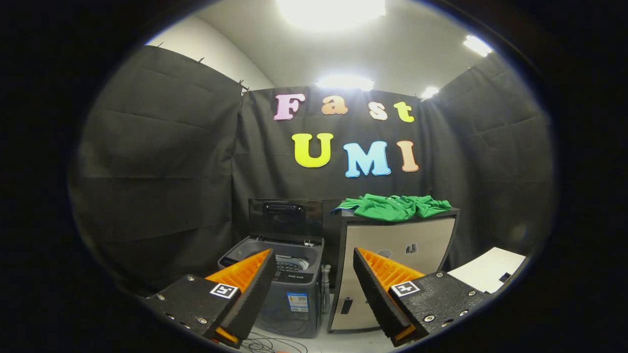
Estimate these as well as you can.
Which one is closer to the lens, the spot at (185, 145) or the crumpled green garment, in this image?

The crumpled green garment

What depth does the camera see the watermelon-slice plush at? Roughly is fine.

This photo doesn't show any watermelon-slice plush.

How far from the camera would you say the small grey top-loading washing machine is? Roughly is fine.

38 centimetres

